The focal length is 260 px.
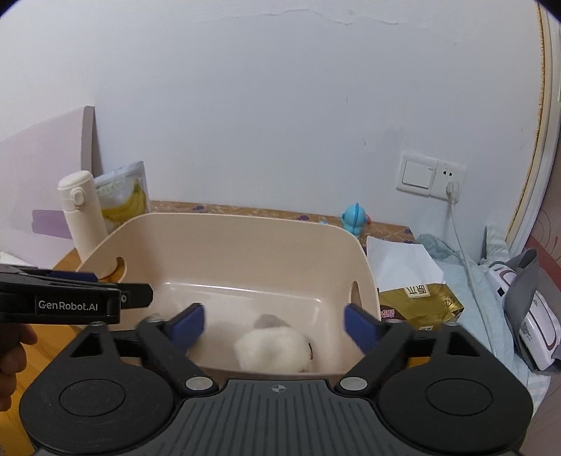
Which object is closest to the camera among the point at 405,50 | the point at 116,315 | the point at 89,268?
the point at 116,315

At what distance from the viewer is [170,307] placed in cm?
34.3

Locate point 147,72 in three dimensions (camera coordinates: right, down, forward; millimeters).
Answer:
(-310, -411, 458)

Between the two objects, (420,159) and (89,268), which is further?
(420,159)

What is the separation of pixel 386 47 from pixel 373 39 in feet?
0.09

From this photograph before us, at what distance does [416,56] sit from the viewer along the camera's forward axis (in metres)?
0.37

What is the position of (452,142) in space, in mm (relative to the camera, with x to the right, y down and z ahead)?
(387, -232, 455)

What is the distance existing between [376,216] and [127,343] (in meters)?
0.59

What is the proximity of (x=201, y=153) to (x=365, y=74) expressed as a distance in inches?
15.79

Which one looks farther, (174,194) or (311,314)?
(174,194)

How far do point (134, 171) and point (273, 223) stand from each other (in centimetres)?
30.8

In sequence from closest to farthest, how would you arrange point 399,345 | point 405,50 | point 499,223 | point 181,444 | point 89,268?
point 181,444
point 399,345
point 89,268
point 405,50
point 499,223

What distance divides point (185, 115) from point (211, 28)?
213 millimetres

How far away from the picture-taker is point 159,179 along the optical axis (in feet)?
2.01

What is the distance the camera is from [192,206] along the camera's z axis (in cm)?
61.5

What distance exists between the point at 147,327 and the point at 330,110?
0.52 meters

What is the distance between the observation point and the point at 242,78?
1.505 ft

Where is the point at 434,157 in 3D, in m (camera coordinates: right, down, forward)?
(0.345, -0.198, 0.483)

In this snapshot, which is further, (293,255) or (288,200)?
(288,200)

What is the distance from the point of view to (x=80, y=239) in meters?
0.33

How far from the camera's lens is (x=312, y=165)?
54.4cm

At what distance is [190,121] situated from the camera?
52.3 cm

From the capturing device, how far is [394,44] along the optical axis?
36.9 centimetres
